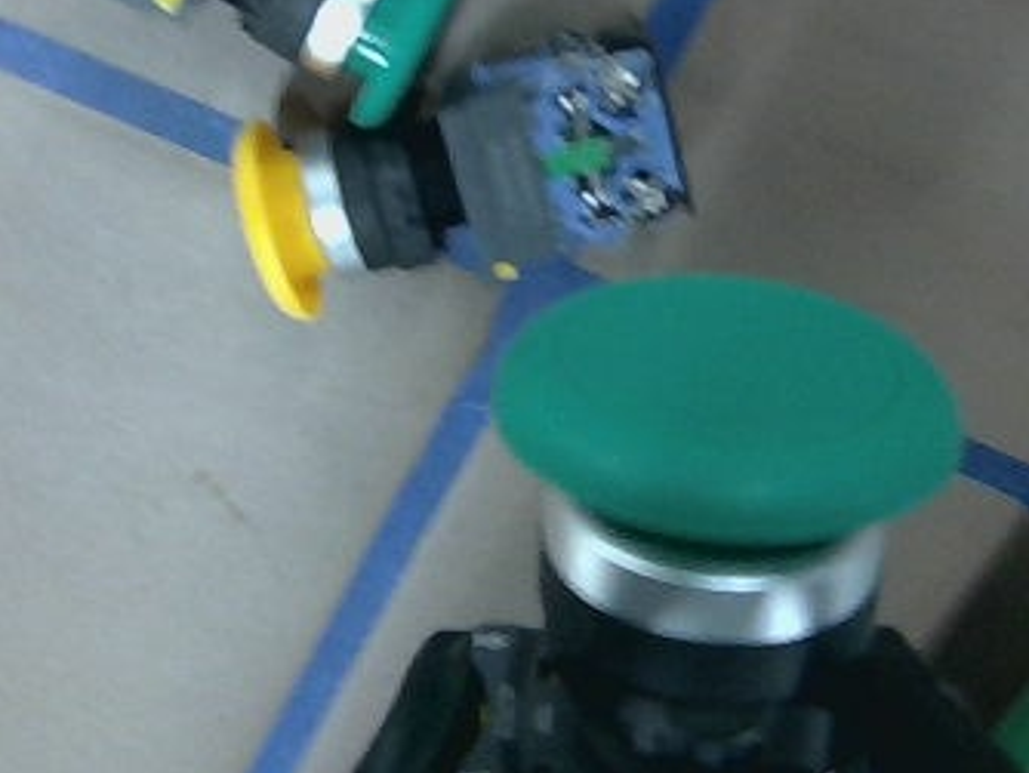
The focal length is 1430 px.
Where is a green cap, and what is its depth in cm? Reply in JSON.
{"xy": [740, 414], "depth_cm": 11.9}
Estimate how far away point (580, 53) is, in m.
0.253
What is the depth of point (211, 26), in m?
0.273
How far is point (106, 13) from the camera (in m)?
0.272
